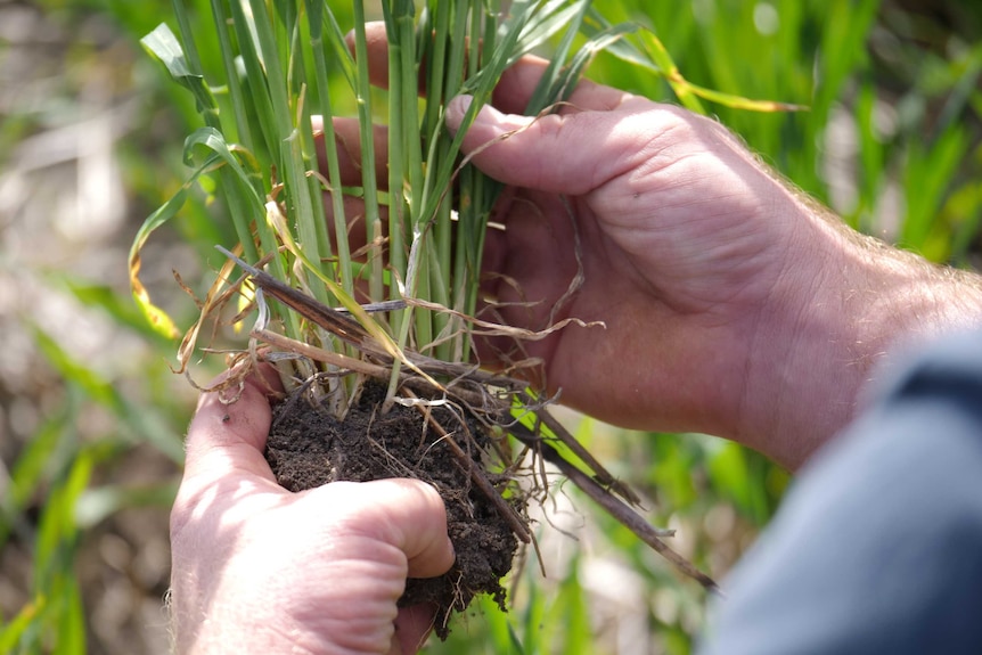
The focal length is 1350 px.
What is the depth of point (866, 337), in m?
0.475
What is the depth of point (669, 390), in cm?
50.9
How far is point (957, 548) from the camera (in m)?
0.255
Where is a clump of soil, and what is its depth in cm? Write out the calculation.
Position in the image: (404, 457)
Opposite edges: (288, 398), (509, 562)
Size in pixels = sqrt((509 - 288)^2 + (562 - 398)^2) = 275 px
Actual size ≈ 8.8 cm
Distance from the camera = focal length * actual size / size in pixels = 1350 * 8.8 / 275 = 43.2 cm
